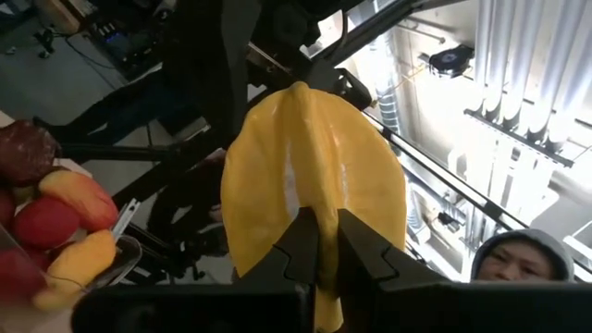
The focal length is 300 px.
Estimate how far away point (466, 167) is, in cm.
330.6
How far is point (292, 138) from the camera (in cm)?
10.7
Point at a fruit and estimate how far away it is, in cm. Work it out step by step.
Position in the image: (65, 185)
Endpoints: (51, 173), (112, 224)
Span in the image = sqrt((112 - 51)^2 + (224 - 173)^2) = 80 px
True span ≈ 10.9 cm
Depth = focal length * true span / span in the image = 300 * 10.9 / 80 = 40.9 cm
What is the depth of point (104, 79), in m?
3.216
